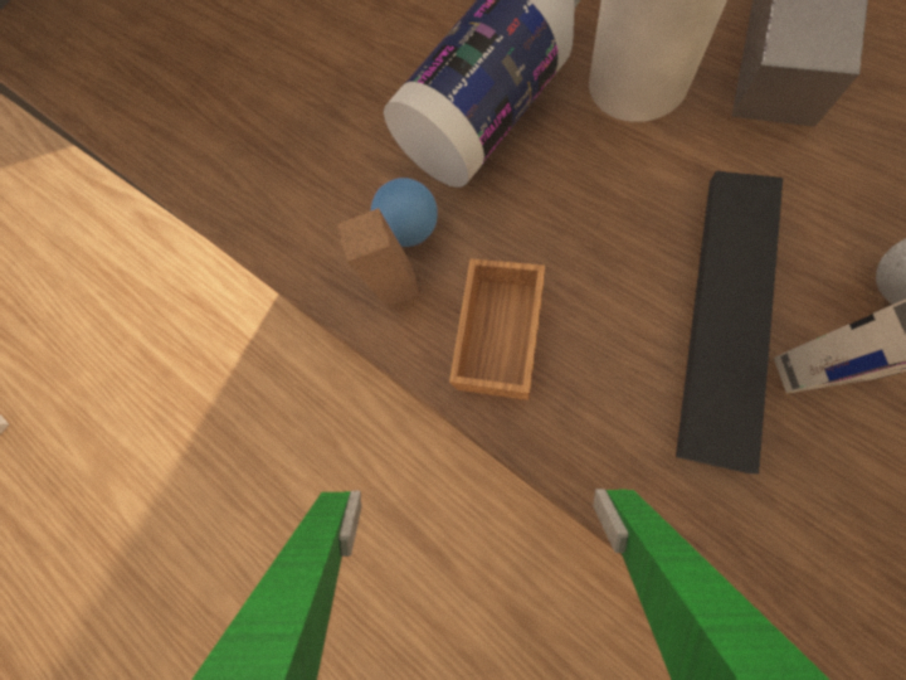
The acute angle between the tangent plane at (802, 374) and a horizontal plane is 90 degrees.
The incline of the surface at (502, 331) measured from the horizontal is 0 degrees.
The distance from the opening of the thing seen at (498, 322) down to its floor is 0.023 m.
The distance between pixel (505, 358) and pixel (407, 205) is 0.102 m.
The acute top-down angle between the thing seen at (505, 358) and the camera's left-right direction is 80 degrees.
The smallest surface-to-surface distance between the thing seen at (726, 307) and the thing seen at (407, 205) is 0.152 m.
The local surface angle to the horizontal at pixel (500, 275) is 90 degrees.
